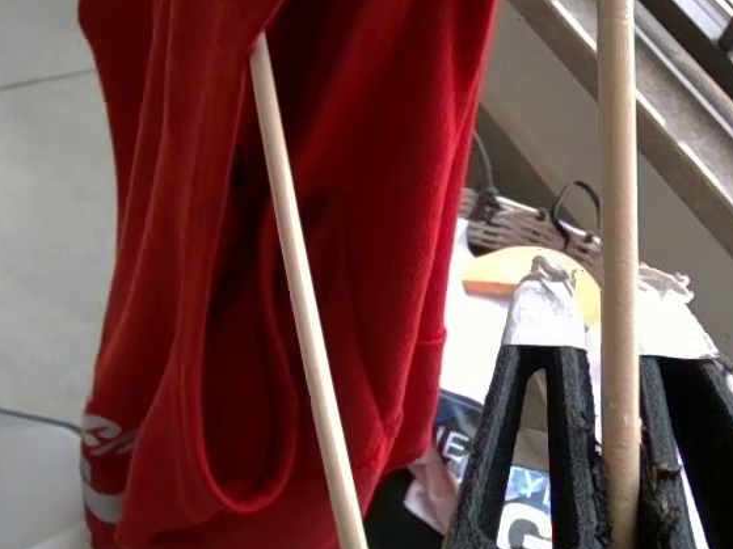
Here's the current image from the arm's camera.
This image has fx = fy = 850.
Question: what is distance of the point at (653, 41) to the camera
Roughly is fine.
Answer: 0.92m

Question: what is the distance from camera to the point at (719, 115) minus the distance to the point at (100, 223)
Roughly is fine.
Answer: -0.15m

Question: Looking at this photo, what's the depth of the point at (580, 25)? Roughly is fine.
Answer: 0.93m

